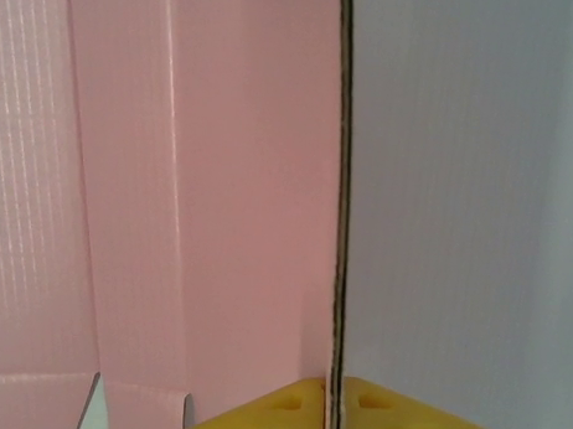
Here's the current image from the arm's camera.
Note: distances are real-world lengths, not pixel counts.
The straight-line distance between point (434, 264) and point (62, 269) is 14.4 centimeters.
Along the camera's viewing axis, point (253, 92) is 18.4 centimeters out.
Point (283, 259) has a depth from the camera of 19.2 centimeters.
